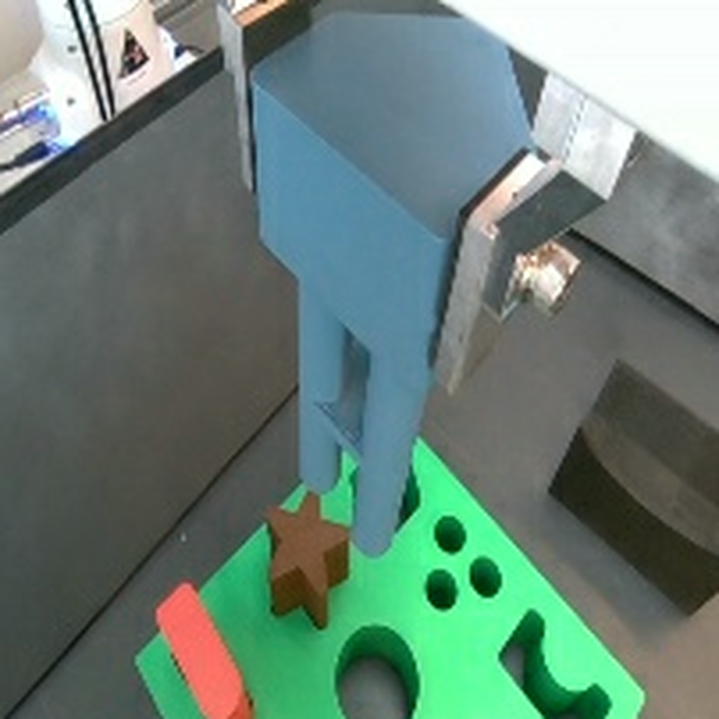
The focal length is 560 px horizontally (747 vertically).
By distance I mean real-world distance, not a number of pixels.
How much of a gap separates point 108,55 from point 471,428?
0.445m

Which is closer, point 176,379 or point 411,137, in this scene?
point 411,137

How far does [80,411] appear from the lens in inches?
15.56

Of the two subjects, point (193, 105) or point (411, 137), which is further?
point (193, 105)

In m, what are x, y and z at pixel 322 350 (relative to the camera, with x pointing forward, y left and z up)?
(0.195, 0.013, 0.002)

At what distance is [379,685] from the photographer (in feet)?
1.282

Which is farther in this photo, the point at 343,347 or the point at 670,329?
the point at 670,329

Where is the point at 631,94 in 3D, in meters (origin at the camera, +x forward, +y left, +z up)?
(0.072, -0.034, 0.025)

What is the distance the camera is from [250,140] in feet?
0.496

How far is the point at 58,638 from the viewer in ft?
1.272

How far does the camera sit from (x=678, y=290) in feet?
1.863

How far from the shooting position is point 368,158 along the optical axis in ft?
0.417

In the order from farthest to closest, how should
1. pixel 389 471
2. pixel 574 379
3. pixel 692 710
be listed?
pixel 574 379 > pixel 692 710 > pixel 389 471

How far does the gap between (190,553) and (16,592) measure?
123 millimetres

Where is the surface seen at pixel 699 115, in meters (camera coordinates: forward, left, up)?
(0.068, -0.040, 0.022)

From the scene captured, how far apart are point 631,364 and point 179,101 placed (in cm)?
44.4

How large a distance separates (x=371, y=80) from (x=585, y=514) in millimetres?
387

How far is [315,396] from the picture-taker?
209mm

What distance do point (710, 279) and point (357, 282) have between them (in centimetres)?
53.6

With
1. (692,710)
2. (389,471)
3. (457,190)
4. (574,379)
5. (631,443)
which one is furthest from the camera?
(574,379)

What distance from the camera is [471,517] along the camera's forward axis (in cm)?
40.5

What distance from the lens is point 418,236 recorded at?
122 millimetres

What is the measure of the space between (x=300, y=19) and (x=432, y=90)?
0.037 m
